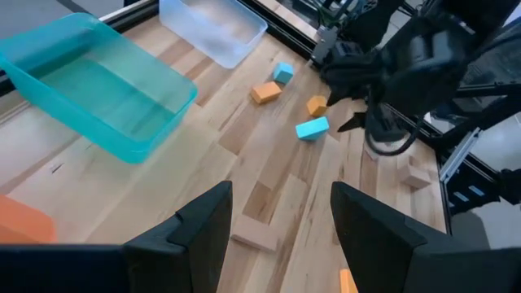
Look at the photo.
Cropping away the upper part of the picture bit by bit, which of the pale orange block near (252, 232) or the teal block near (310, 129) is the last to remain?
the pale orange block
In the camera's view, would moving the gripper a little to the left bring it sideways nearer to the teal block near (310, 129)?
no
